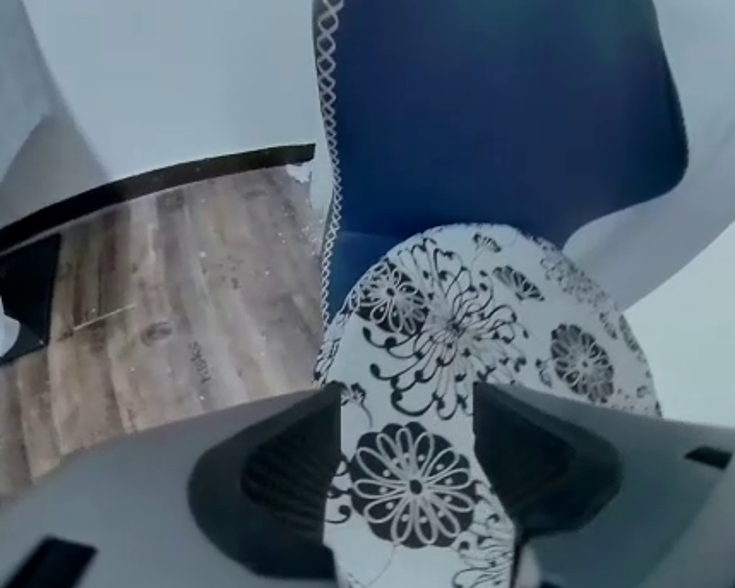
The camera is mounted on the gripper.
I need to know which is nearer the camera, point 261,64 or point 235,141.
point 261,64

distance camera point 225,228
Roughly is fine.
~1076 mm

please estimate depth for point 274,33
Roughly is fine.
~653 mm

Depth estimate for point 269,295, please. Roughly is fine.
~1005 mm

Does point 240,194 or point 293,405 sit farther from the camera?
point 240,194

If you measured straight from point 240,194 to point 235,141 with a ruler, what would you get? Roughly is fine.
~250 mm

